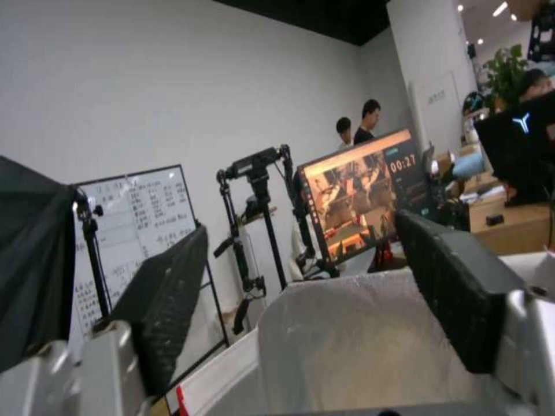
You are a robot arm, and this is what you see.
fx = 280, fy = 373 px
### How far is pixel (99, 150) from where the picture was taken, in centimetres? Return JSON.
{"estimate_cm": 214.7}

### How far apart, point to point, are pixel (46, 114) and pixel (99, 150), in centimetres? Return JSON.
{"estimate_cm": 35.5}

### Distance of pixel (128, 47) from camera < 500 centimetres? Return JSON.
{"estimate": true}

